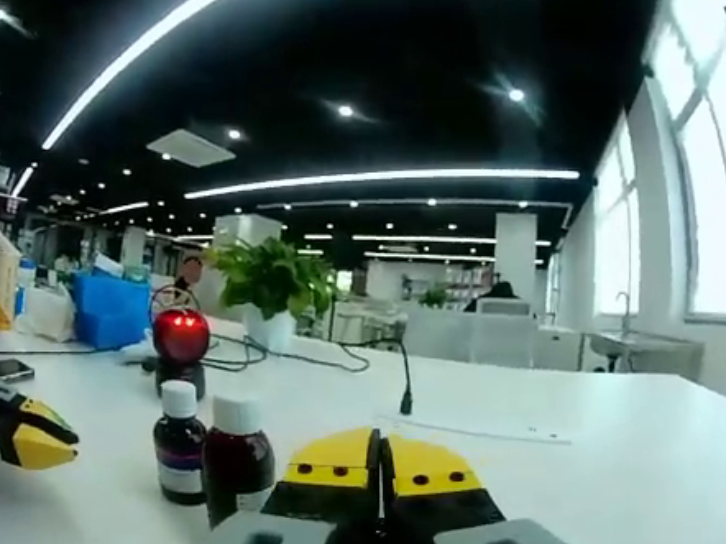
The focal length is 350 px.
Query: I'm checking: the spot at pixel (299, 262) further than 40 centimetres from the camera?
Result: Yes
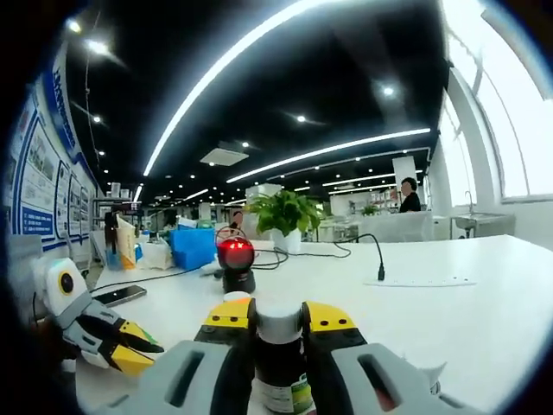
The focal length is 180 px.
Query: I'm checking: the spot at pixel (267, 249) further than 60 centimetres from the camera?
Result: Yes
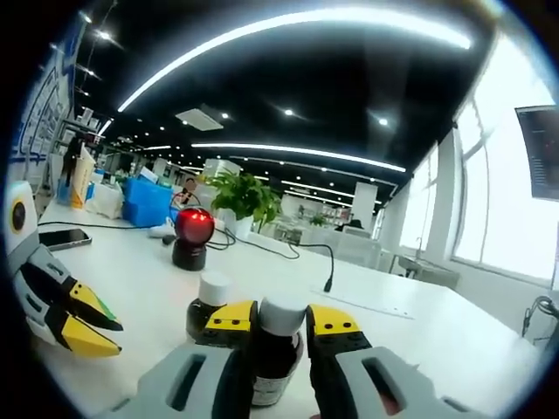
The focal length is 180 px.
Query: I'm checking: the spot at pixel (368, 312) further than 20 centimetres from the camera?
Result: Yes
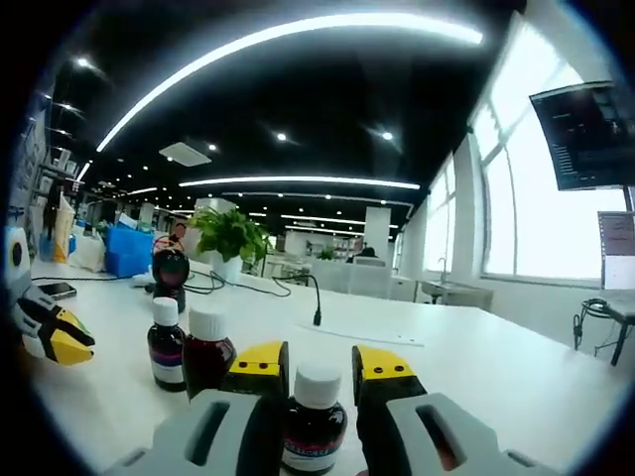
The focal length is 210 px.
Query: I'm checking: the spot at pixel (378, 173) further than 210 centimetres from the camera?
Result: Yes
